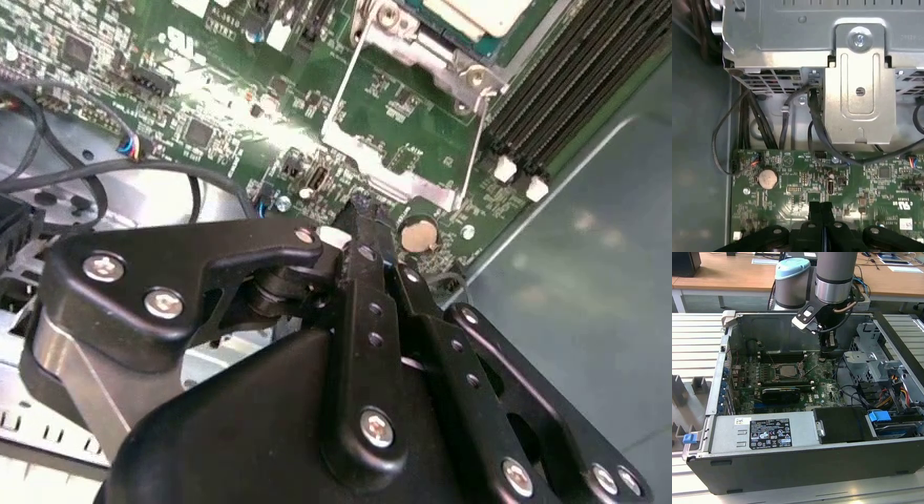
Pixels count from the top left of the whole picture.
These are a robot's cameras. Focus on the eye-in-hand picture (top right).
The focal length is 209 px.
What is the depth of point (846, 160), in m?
0.18
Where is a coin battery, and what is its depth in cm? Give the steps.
Location: (768, 179)
Edges: (760, 186), (775, 172)
Size in pixels = sqrt((775 - 760)^2 + (186 - 172)^2) = 21 px
Physical size: about 2.1 cm
Distance from the camera = focal length * physical size / size in pixels = 209 * 2.1 / 21 = 20.9 cm
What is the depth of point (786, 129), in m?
0.24
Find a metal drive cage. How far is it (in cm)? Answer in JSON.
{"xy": [859, 78], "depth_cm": 14.2}
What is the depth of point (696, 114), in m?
0.16
